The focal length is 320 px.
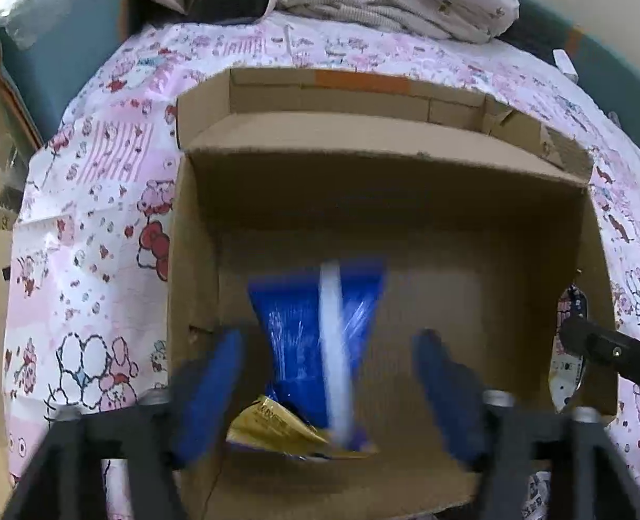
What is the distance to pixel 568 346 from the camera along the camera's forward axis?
5.08 inches

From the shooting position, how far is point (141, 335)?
0.745ft

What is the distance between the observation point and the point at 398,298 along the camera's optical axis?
244 millimetres

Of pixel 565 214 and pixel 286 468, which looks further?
pixel 565 214

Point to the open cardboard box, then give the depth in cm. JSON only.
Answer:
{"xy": [377, 208], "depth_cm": 21.8}

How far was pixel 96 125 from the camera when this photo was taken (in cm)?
31.9

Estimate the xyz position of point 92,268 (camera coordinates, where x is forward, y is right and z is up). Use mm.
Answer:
(247, -211, -9)

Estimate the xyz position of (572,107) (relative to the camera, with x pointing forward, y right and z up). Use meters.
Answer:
(0.597, 0.676, 0.403)

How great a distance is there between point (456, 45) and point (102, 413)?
3.341 feet

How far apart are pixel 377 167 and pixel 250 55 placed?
0.471 meters

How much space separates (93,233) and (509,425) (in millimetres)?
345

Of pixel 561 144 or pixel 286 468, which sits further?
pixel 561 144

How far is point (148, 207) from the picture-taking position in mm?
284

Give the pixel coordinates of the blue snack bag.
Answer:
[319, 334]

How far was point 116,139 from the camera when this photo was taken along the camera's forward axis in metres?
0.332

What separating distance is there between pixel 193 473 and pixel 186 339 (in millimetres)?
65

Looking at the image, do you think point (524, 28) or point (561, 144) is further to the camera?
point (524, 28)

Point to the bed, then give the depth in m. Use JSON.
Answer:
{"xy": [88, 208], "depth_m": 0.276}

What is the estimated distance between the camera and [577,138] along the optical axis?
50.0cm

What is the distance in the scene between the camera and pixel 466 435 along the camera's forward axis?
6.5 centimetres
